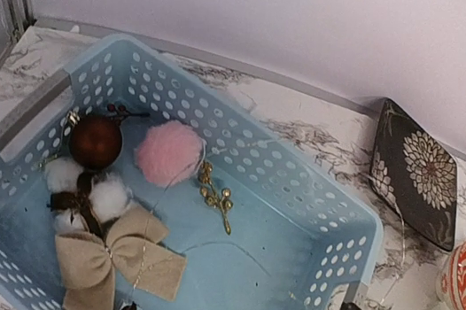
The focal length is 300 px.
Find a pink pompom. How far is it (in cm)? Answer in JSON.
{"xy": [169, 152], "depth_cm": 23.9}
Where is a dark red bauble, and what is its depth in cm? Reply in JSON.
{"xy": [96, 139], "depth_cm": 22.8}
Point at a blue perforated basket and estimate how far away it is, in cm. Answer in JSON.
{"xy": [258, 285], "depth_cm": 26.6}
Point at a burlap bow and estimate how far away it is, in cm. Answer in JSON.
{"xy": [88, 260], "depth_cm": 20.4}
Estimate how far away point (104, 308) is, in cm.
20.5
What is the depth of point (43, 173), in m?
0.228
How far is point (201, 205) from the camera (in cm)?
27.9
